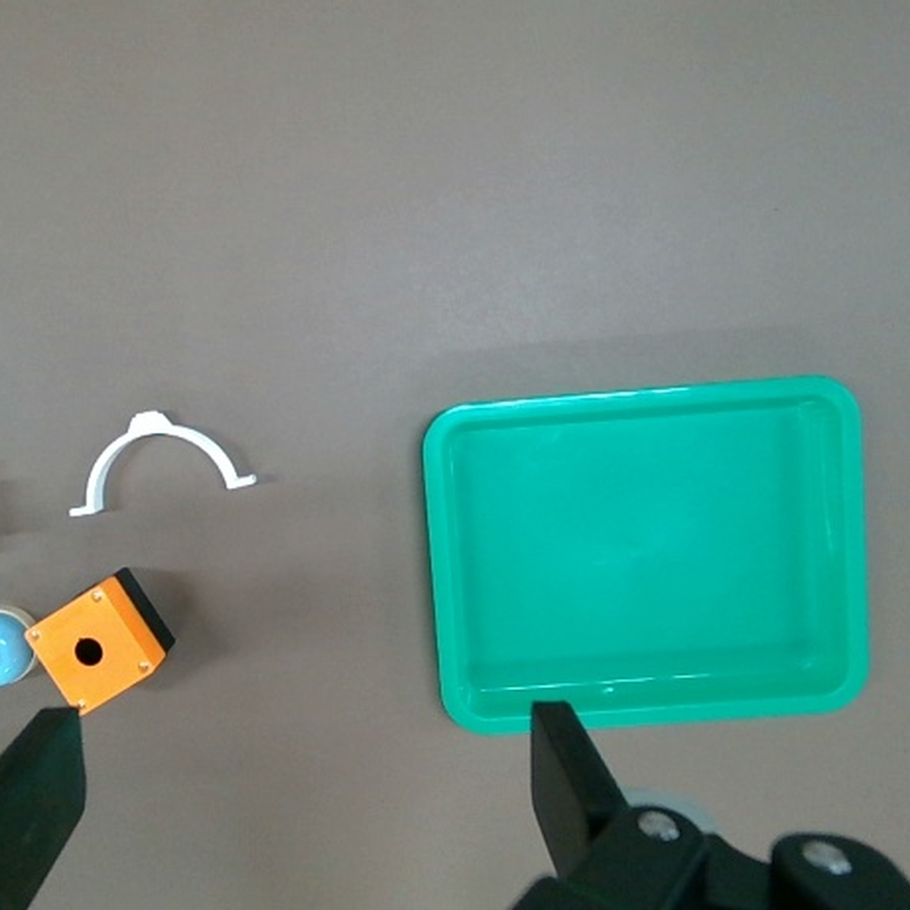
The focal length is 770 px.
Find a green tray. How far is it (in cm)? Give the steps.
Position in the image: (649, 554)
Edge pixels: (433, 570), (863, 540)
Size in the image = sqrt((863 - 433)**2 + (570 - 540)**2) = 431 px
Real size ~ 32.8 cm
Depth = focal length * real size / size in the image = 770 * 32.8 / 431 = 58.6 cm
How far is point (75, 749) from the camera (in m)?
0.145
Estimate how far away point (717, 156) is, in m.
0.583
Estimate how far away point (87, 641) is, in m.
0.577
